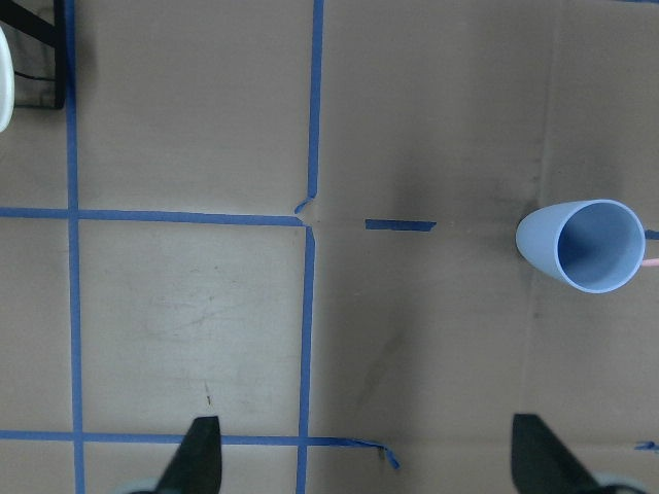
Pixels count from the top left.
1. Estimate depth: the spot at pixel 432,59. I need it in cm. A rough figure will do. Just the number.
48
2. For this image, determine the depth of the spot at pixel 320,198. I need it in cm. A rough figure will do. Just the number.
49
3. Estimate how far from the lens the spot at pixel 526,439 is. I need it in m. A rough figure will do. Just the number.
0.13
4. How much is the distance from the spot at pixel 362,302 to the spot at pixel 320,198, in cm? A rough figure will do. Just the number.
12
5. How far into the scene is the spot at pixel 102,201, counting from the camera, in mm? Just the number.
479
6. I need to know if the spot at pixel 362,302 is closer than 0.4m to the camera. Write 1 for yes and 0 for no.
0
